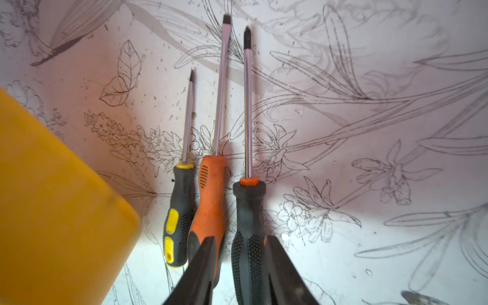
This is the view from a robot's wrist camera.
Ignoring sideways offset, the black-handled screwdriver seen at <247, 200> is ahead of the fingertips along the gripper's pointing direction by 0.029 m.
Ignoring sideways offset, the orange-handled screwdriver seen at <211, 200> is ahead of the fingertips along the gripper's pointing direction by 0.037 m.
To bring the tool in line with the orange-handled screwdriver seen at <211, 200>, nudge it left.
